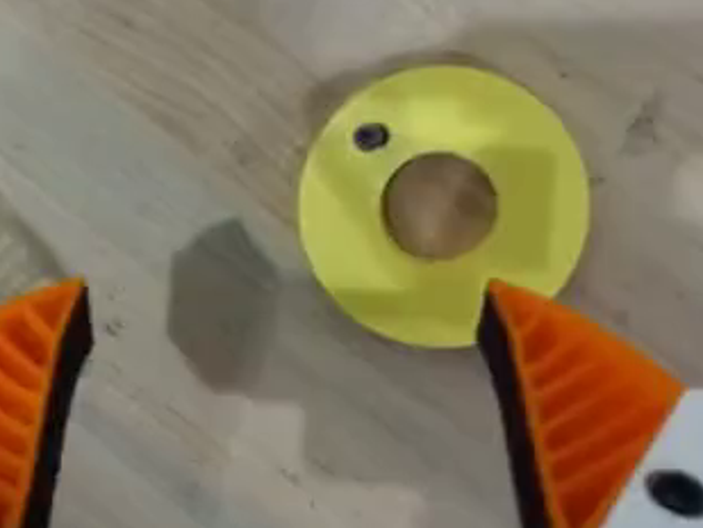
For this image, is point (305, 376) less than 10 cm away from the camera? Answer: nope
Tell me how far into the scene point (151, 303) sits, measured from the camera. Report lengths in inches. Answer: 12.0 in
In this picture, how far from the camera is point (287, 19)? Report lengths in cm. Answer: 28.0 cm
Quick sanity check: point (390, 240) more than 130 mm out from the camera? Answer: yep
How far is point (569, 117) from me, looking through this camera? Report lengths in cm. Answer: 27.7 cm
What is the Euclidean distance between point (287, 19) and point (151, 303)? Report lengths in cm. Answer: 11.4 cm
